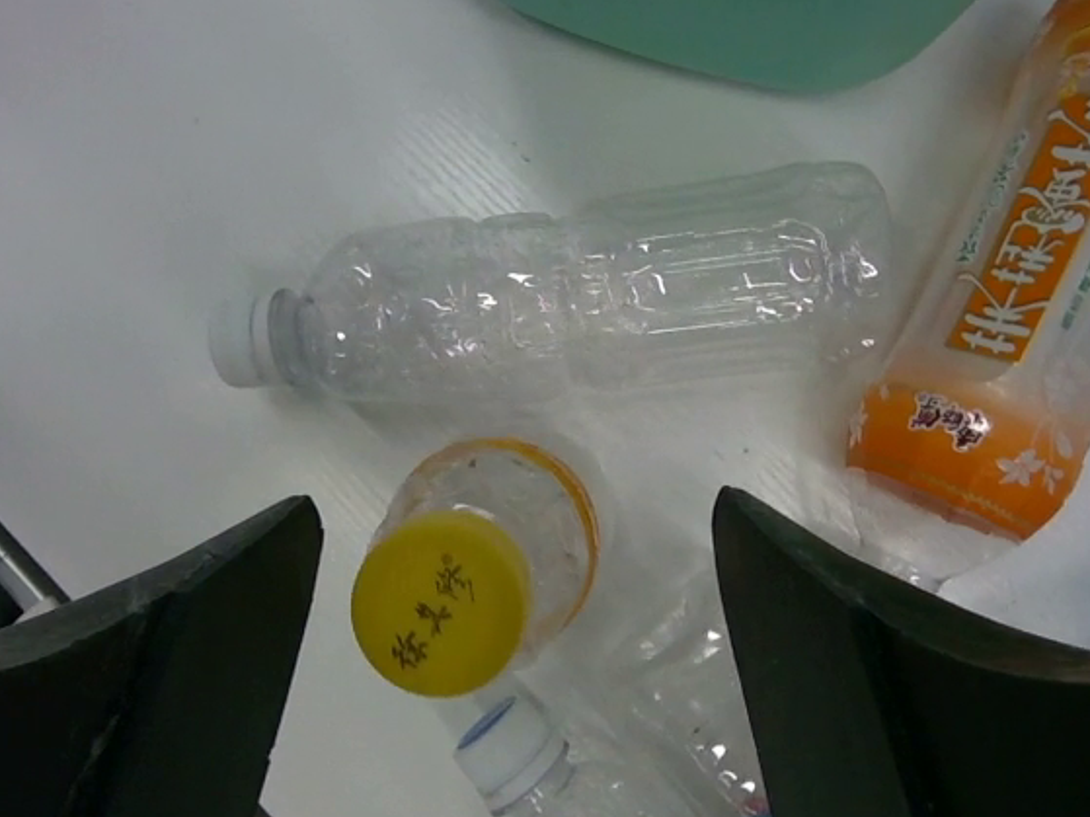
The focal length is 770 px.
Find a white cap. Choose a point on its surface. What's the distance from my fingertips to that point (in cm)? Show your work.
Where the fingertips would meet: pixel (515, 510), depth: about 14.9 cm
White cap: pixel (513, 745), depth: about 24.0 cm
Ahead = object depth - fingertip depth = 24.0 - 14.9 = 9.1 cm
Right of the fingertips: about -0.4 cm
Down from the fingertips: about 8.6 cm
Total distance = sqrt(ahead^2 + right^2 + down^2) = sqrt(9.1^2 + (-0.4)^2 + 8.6^2) = 12.5 cm
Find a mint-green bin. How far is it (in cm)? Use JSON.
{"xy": [800, 14], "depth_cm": 22.0}
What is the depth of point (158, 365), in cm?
29.1
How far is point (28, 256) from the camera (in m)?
0.295
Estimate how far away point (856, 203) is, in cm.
22.3
